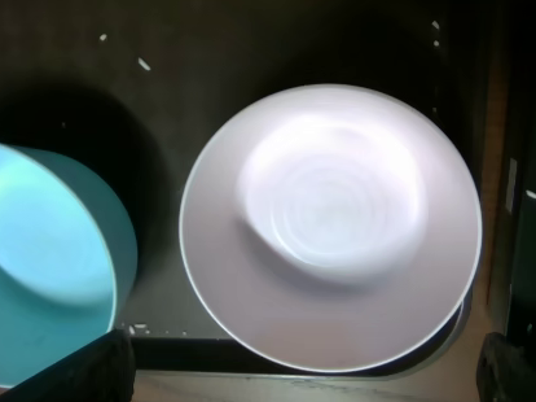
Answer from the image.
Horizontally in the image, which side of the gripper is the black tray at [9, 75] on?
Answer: left
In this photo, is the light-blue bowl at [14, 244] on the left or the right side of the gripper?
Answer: left
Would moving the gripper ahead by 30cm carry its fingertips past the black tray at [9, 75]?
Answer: yes
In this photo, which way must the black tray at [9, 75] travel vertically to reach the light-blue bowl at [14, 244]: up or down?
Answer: down
